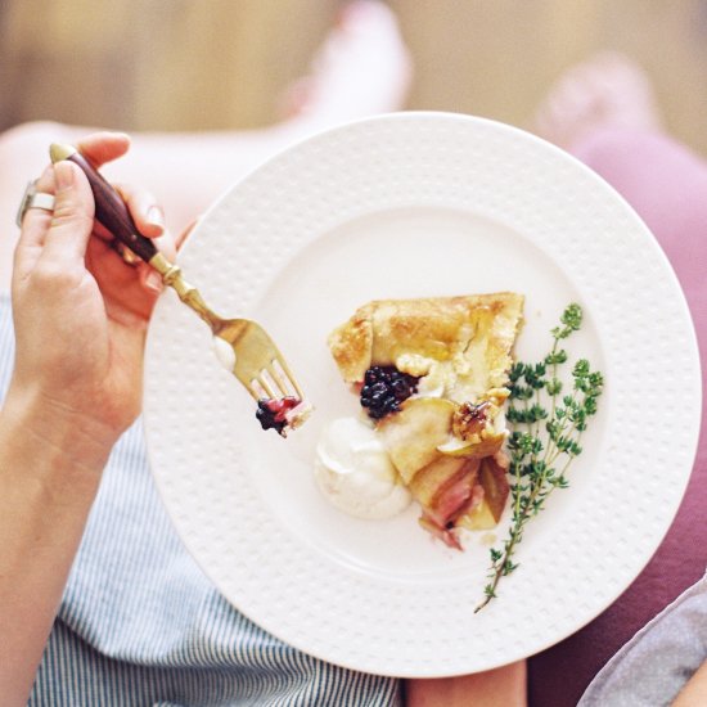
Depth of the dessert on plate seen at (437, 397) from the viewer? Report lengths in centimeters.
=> 52.5 cm
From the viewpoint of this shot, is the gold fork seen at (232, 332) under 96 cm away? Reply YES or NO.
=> YES
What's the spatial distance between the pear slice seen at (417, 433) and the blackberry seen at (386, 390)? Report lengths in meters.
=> 0.023 m
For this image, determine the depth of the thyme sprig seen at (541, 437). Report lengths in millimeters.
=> 527 mm
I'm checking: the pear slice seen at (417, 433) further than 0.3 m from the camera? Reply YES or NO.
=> YES
